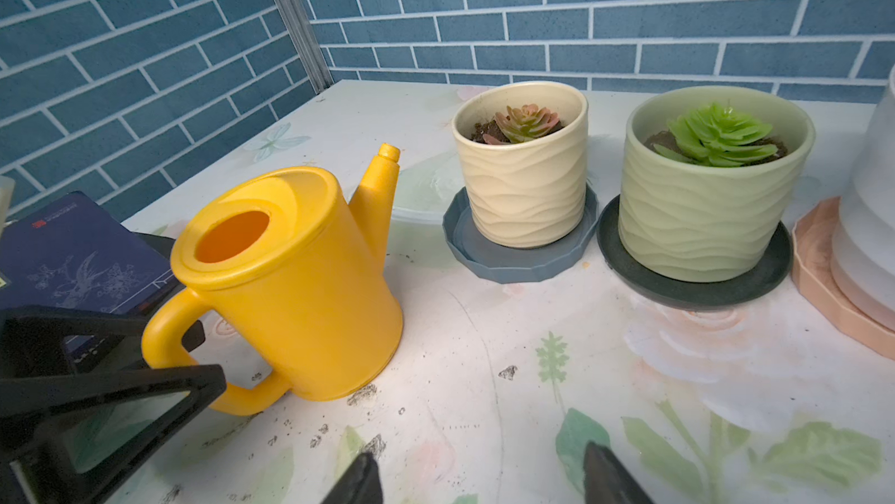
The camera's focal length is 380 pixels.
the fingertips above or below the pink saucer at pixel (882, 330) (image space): below
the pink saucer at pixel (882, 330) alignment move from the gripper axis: 23.2 centimeters to the right, 4.6 centimeters down
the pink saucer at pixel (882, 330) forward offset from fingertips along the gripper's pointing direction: 11.2 centimeters
